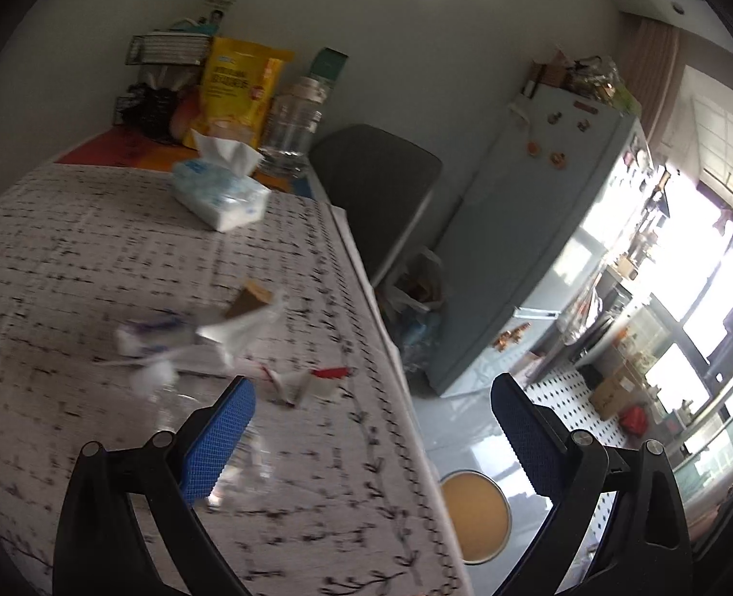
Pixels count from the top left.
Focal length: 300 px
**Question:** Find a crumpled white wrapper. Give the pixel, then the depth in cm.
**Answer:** (247, 324), 18.9 cm

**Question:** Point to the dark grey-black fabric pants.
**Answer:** I don't see any dark grey-black fabric pants in this image.

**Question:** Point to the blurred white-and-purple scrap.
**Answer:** (146, 333)

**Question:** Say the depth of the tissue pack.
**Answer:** 33.4 cm

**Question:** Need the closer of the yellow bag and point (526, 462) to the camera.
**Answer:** Point (526, 462)

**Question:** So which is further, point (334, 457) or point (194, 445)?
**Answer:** Point (334, 457)

